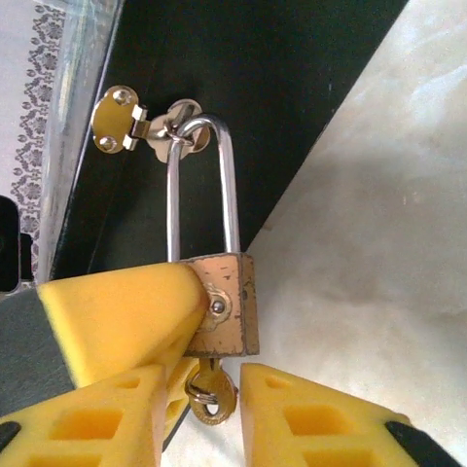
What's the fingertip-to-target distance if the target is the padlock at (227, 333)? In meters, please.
0.014 meters.
